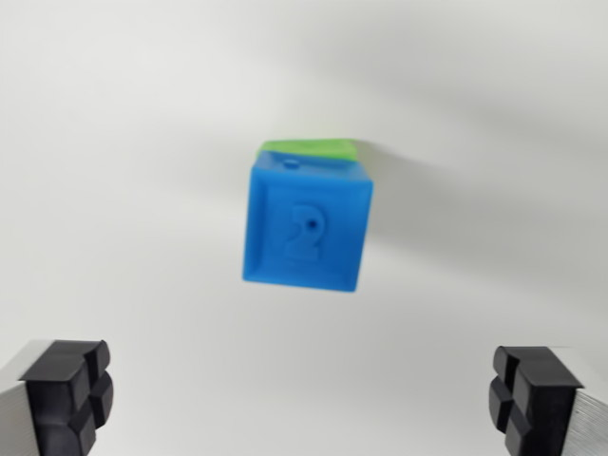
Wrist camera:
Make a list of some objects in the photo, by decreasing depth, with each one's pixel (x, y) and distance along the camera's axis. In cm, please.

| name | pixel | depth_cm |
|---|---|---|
| green block | [330, 148] | 26.5 |
| blue cube block | [308, 215] | 21.2 |

